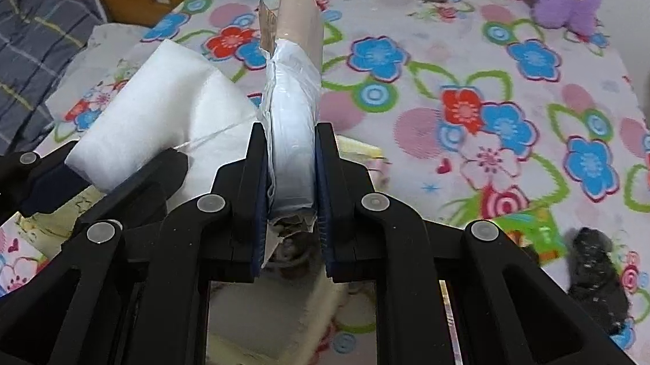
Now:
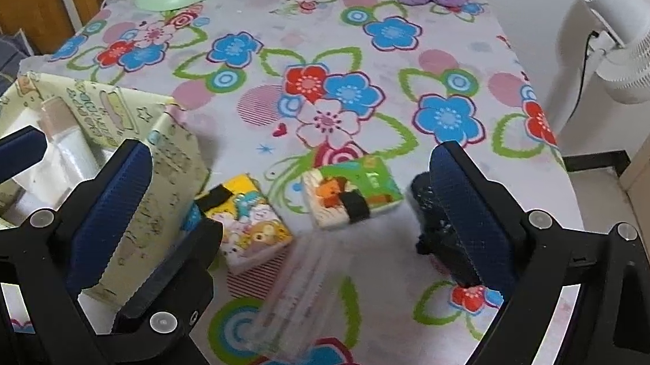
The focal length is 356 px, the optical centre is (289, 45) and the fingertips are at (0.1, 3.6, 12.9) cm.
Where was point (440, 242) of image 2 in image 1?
[592, 298]
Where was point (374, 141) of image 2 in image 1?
[533, 186]
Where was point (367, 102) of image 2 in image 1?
[524, 140]
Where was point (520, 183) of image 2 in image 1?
[643, 238]
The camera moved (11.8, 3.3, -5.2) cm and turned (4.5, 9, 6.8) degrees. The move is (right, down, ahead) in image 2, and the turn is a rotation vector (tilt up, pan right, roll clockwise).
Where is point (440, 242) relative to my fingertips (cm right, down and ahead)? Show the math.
Match in image 1: (592, 298)
Lens distortion: too large to triangulate
Depth by eye ≈ 21.2 cm
Right of the camera ≈ 10.9 cm
Down from the camera ≈ 14.4 cm
From the fingertips = (right, down, depth) − fingertips = (10.9, 14.4, 21.2) − (0.1, 3.6, 12.9) = (10.8, 10.8, 8.3) cm
Between the fingers? no
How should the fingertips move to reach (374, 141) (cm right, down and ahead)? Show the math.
Match in image 1: (533, 186)
Lens distortion: too large to triangulate
Depth by eye ≈ 33.0 cm
Right of the camera ≈ 8.2 cm
Down from the camera ≈ 9.4 cm
From the fingertips = (right, down, depth) − fingertips = (8.2, 9.4, 33.0) − (0.1, 3.6, 12.9) = (8.1, 5.8, 20.1) cm
Between the fingers? no
